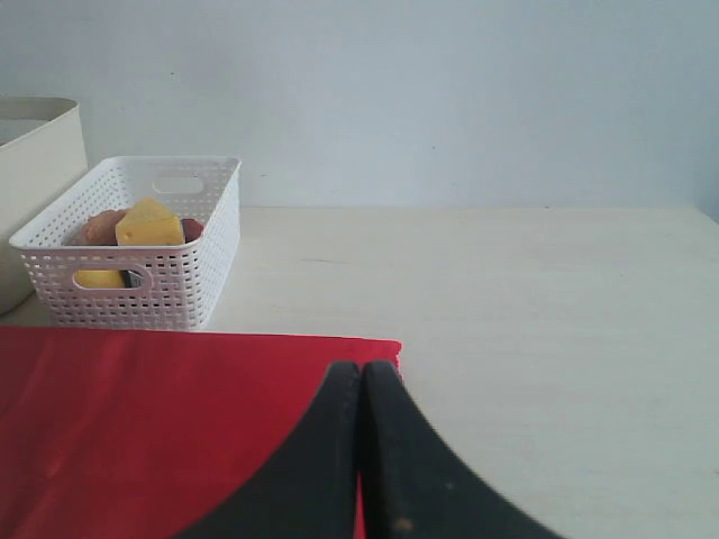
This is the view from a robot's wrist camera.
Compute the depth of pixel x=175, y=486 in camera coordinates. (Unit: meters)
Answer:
0.327 meters.
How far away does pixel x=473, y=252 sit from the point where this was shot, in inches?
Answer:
23.7 inches.
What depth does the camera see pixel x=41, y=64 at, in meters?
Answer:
0.628 meters.
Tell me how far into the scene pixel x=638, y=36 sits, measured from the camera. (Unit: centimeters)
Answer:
60.2 centimeters.
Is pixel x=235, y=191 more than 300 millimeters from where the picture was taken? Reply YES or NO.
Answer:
YES.
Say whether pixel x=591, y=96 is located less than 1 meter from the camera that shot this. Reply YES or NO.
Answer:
YES.
